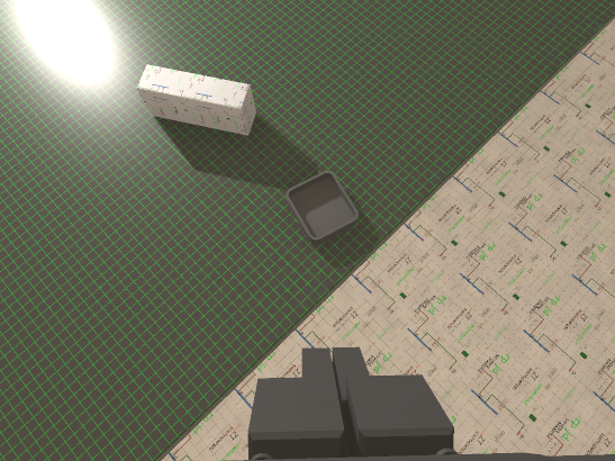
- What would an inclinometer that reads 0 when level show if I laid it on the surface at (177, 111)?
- Approximately 90°.
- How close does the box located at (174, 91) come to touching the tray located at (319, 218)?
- Approximately 9 cm.
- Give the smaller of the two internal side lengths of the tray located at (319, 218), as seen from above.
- Approximately 5 cm.
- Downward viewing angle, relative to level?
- Approximately 70°.
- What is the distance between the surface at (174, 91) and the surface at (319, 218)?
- Approximately 21 cm.
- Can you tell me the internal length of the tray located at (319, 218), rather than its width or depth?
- Approximately 6 cm.
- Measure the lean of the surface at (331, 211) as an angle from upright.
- Approximately 90°.
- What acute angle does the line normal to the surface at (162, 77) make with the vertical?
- Approximately 0°.
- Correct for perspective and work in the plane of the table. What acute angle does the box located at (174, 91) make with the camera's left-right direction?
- Approximately 14°.
